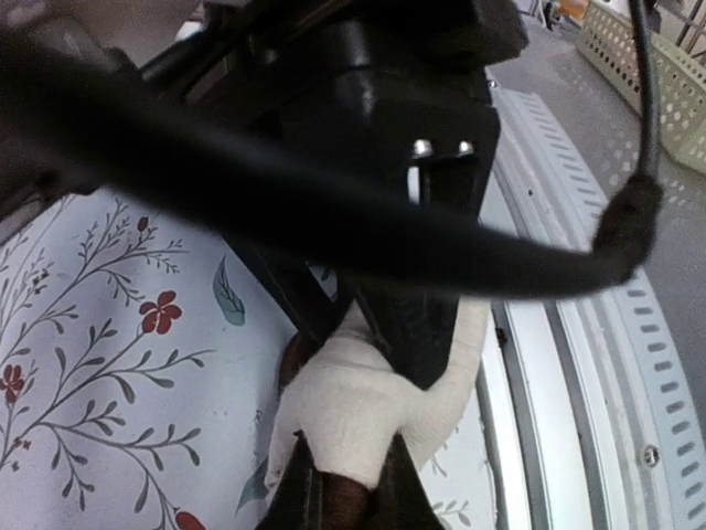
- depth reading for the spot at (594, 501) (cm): 10
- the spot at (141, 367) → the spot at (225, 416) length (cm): 4
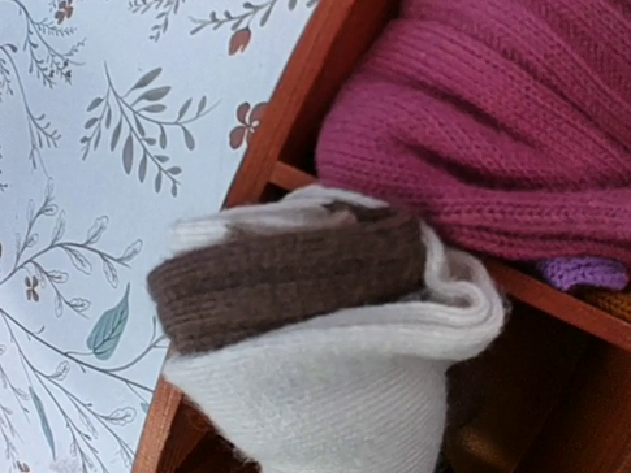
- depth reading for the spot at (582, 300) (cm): 6
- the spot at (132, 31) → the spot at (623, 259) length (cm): 18
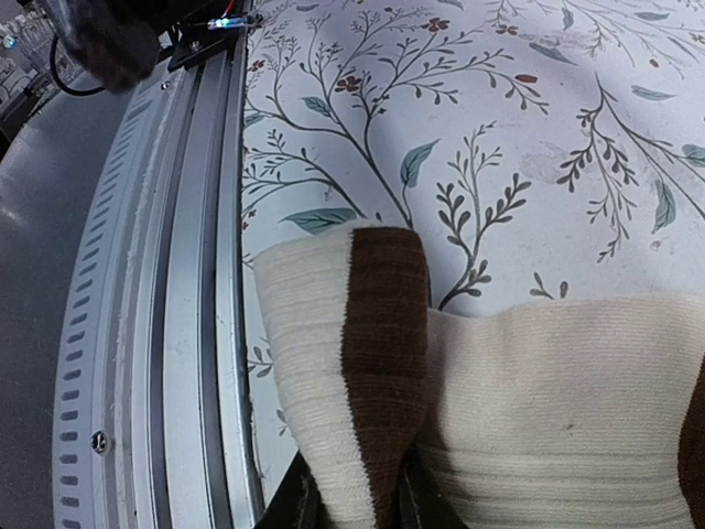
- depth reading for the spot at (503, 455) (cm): 8
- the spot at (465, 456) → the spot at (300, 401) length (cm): 5
